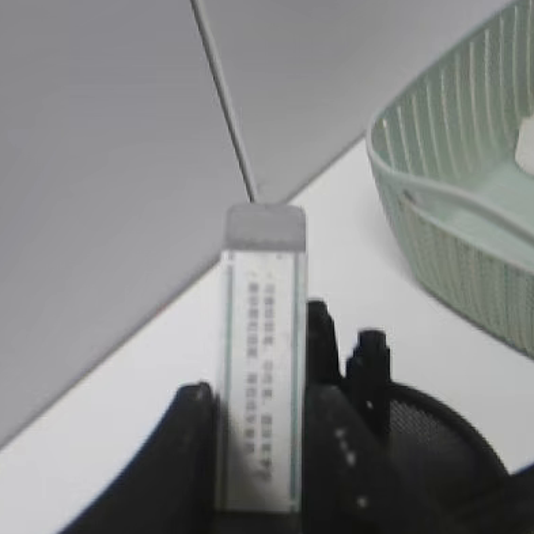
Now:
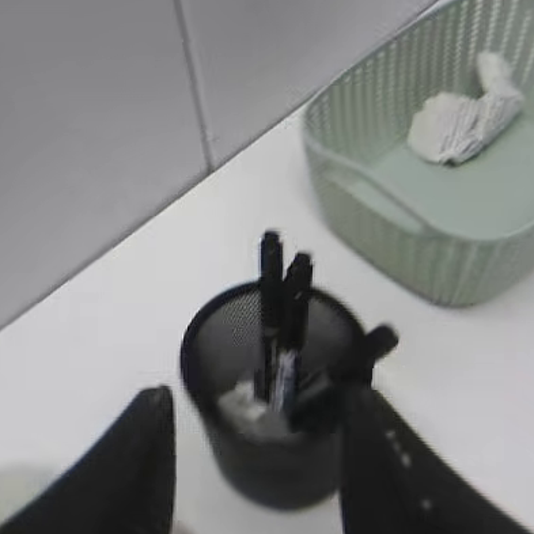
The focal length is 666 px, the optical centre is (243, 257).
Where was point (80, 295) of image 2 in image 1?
[99, 397]
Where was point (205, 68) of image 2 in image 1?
[238, 92]
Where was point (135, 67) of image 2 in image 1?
[140, 94]
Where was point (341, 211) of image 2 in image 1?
[437, 258]
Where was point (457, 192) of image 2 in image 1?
out of view
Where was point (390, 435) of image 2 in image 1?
on the gripper
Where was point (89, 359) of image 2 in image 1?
hidden
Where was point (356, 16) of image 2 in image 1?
[428, 18]
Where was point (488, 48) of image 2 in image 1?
out of view
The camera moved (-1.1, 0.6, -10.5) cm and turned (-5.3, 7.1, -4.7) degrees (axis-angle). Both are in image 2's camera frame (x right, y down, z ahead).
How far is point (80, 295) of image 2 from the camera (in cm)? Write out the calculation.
In image 1: (99, 397)
Lens distortion: small
With the camera's turn undone = (99, 397) rotated by (5.3, -7.1, 4.7) degrees = (4, 322)
Shift in x = 4 − 80 = -76 px
Pixels from centre = 4 − 243 = -239 px
Depth = (focal length × move right − pixels from centre × move ahead) / shift = (666 × (-1.1) − (-239) × (-10.5)) / (-76) = (-732.6 − 2509.5) / (-76) = -3242.1 / (-76) = 42.7 cm
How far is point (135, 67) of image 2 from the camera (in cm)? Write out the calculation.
In image 1: (140, 94)
Lens distortion: small
With the camera's turn undone = (140, 94) rotated by (5.3, -7.1, 4.7) degrees = (66, 10)
Shift in x = 66 − 135 = -69 px
Pixels from centre = 66 − 243 = -177 px
Depth = (focal length × move right − pixels from centre × move ahead) / shift = (666 × (-1.1) − (-177) × (-10.5)) / (-69) = (-732.6 − 1858.5) / (-69) = -2591.1 / (-69) = 37.6 cm
